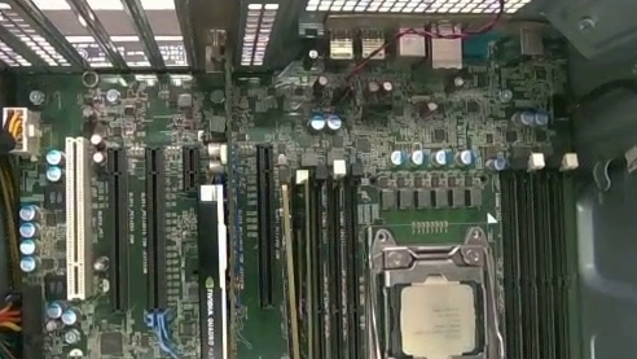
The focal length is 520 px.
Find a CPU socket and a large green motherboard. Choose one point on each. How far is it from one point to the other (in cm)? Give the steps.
CPU socket: pixel (433, 329), depth ≈ 28.9 cm
Large green motherboard: pixel (407, 144), depth ≈ 29.9 cm
Difference across the image ≈ 10.6 cm
Depth difference = 29.9 − 28.9 = 1.0 cm
Total distance = √(difference across the image² + depth difference²) = √(10.6² + 1.0²) = 10.6 cm
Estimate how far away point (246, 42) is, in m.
0.243
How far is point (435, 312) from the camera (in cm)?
29.0
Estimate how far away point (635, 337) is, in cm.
26.7
